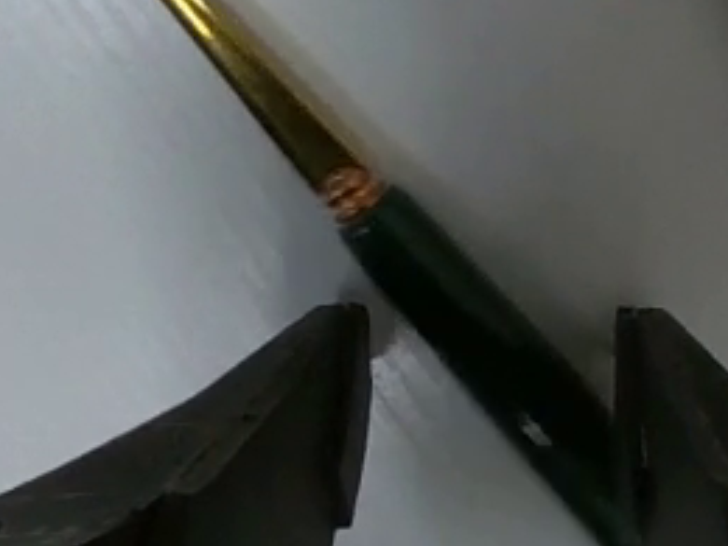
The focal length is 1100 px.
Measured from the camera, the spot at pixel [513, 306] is 0.147 m away.
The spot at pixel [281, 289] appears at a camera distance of 0.152 m.
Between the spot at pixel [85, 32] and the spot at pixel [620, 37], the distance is 0.065 m.
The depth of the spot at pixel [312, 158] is 0.140 m.
